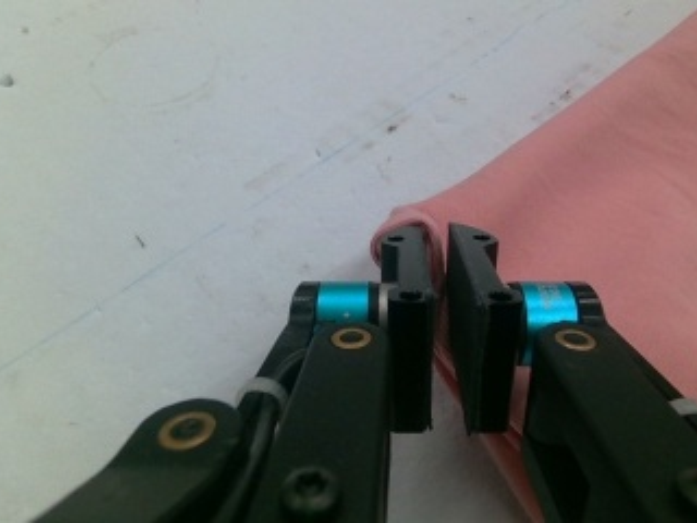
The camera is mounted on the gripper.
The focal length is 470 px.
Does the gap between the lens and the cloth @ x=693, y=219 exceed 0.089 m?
Yes.
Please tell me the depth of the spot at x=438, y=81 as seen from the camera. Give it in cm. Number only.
19.2
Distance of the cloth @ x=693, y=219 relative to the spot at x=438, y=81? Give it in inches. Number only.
4.2
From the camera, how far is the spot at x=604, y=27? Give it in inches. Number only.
8.4
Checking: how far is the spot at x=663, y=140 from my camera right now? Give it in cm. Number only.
16.0
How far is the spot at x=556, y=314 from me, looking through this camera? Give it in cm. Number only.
8.1
